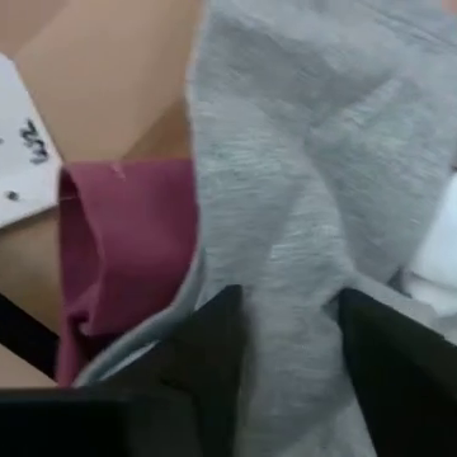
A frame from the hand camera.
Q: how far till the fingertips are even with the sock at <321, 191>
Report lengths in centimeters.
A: 1.5 centimeters.
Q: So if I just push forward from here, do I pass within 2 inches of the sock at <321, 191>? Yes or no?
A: yes
